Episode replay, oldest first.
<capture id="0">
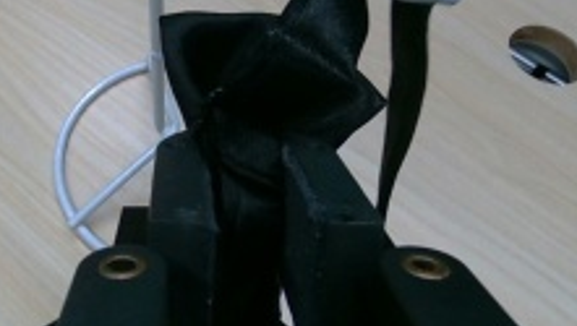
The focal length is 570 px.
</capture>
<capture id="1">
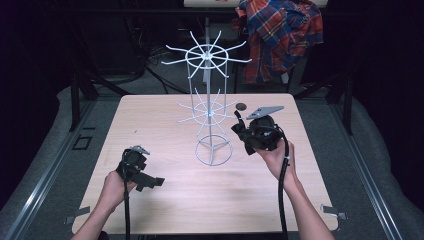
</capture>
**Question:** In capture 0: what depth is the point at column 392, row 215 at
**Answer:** ~323 mm.

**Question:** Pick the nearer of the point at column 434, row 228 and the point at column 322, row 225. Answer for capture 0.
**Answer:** The point at column 322, row 225.

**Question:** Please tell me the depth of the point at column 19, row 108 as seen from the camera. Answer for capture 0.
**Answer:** ~312 mm.

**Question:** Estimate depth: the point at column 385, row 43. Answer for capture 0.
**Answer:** ~381 mm.

